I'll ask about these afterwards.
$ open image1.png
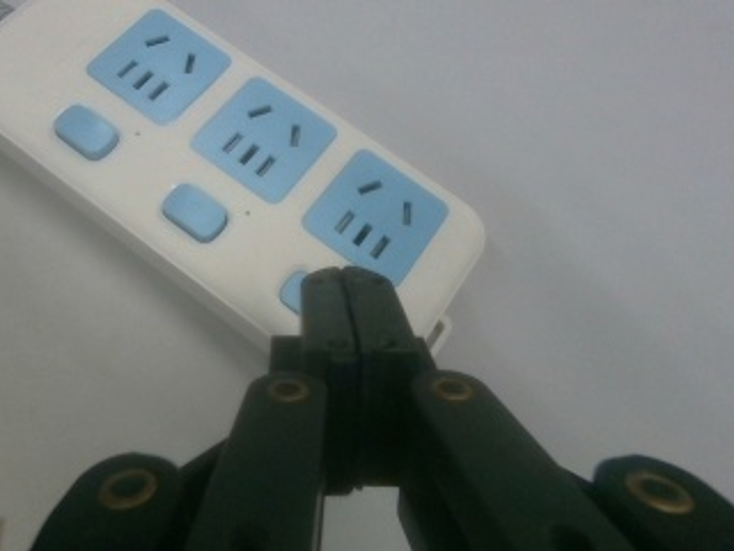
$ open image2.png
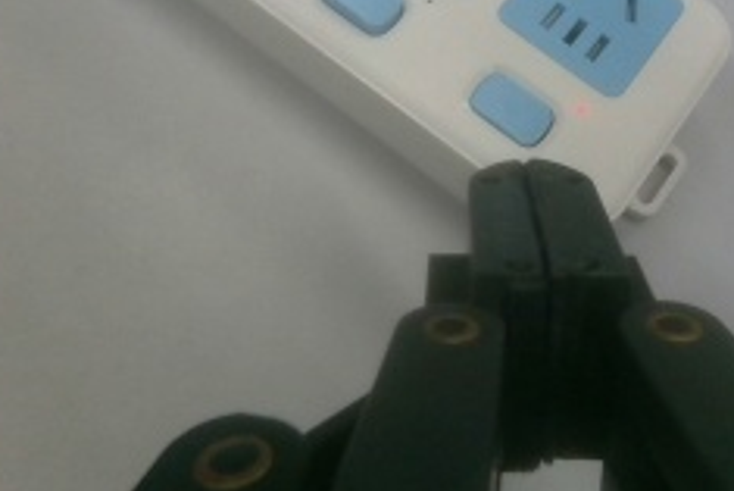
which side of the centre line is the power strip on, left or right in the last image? Right.
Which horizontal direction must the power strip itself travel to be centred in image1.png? Right.
